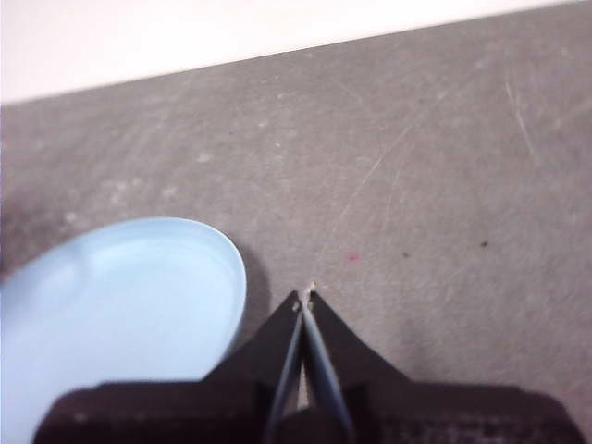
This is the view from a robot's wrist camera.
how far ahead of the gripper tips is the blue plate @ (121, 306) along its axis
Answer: Around 14.5 centimetres.
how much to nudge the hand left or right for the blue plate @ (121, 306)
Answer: 13.1 centimetres left.
